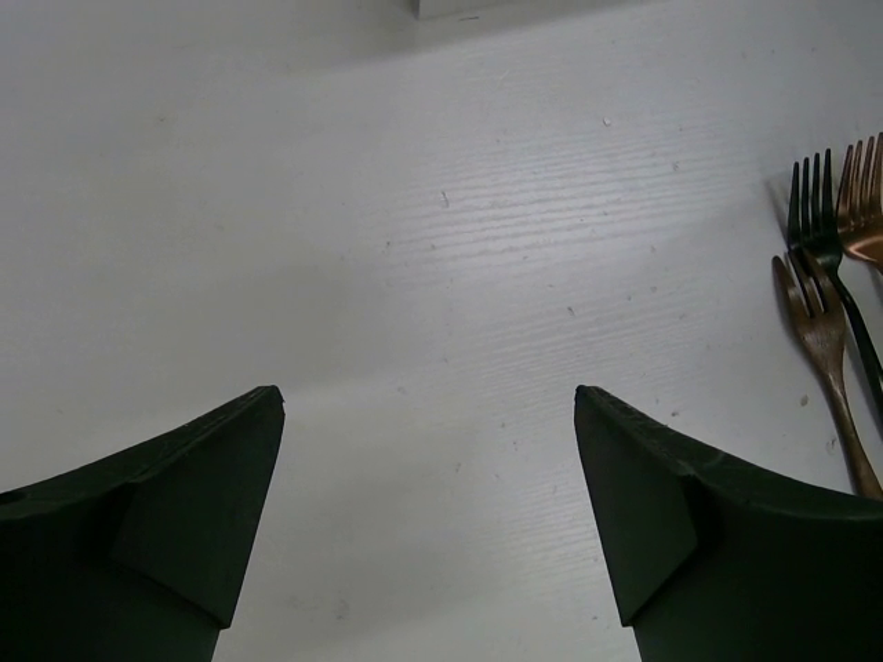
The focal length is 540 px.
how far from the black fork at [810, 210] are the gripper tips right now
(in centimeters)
23.7 centimeters
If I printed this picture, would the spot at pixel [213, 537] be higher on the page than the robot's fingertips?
no
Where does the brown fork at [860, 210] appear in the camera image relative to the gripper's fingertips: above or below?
above
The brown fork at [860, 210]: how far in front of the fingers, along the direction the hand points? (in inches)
5.4 inches
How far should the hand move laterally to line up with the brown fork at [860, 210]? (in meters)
right 0.216 meters
